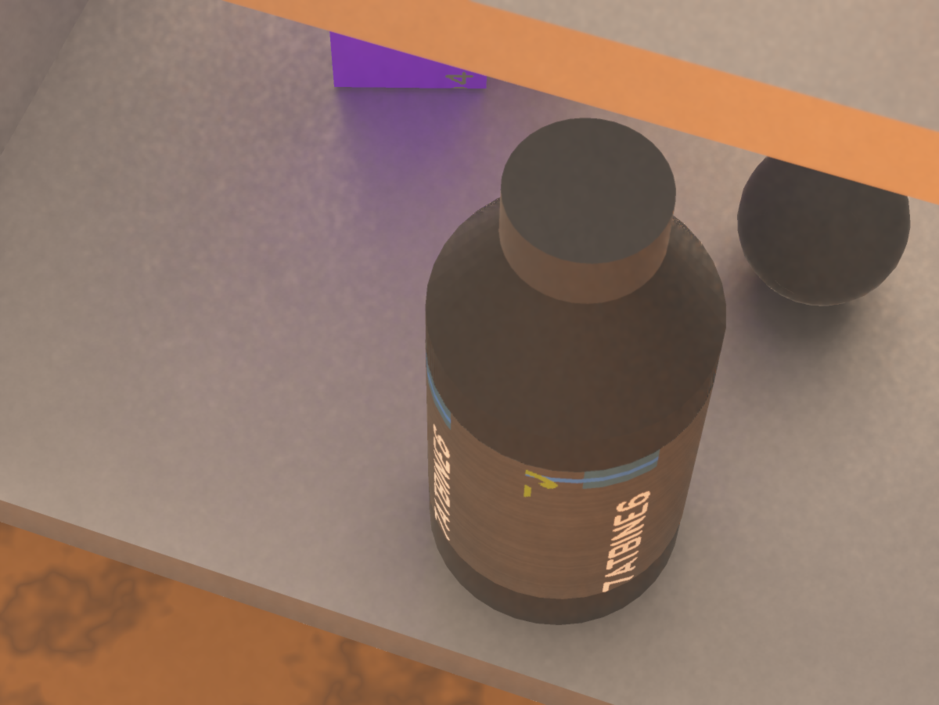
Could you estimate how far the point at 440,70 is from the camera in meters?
0.51

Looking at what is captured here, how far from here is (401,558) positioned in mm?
448

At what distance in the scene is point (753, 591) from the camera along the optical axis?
1.460ft

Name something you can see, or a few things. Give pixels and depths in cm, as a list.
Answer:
- ball (819, 233): 45.1 cm

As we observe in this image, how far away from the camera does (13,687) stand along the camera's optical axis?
447mm

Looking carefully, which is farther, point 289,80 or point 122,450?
point 289,80

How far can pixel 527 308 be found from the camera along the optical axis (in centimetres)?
35.4

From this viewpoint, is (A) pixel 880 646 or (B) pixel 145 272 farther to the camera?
(B) pixel 145 272

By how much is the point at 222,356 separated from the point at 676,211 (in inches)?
4.58

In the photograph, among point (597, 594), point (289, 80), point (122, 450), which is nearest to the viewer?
point (597, 594)

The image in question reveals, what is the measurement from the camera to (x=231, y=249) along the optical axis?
48.8 centimetres

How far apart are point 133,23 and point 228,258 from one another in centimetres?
7.7

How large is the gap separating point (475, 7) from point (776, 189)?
0.723 ft

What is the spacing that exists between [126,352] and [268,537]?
0.195ft

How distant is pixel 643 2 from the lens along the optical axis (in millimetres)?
246

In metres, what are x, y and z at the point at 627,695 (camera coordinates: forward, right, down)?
(0.433, 0.034, 0.074)

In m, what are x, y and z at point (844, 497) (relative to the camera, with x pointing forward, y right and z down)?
(0.457, 0.085, 0.033)

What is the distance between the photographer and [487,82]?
0.51m
